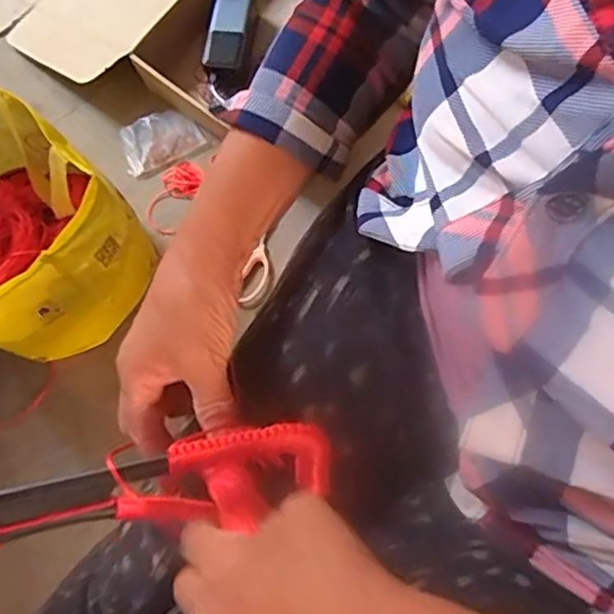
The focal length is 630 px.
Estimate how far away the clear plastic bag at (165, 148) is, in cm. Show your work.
Edges: (127, 169), (205, 133)
Real size ≈ 12.1 cm
Apparent size = √((205 − 127)² + (169 − 133)²) = 86 px
Distance = focal length × real size ÷ apparent size = 630 × 12.1 ÷ 86 = 88.6 cm
